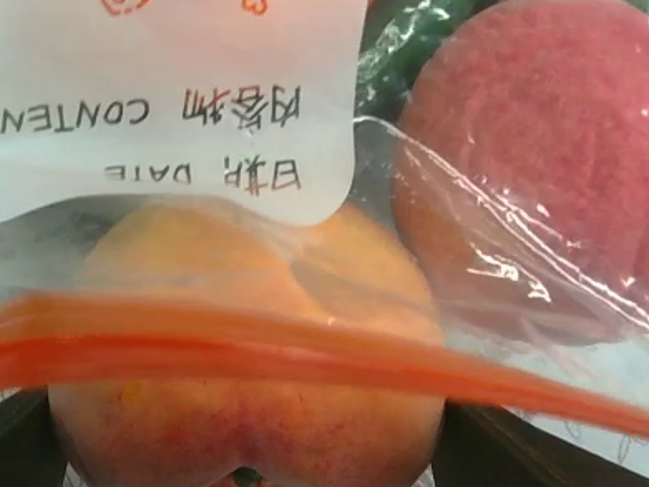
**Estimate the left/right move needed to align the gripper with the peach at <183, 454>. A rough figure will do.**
Left 1 cm.

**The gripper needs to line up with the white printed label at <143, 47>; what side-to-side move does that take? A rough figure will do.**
Left 2 cm.

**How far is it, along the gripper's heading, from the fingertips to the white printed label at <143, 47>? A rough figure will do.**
3 cm.

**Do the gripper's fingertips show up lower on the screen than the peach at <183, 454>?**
No.

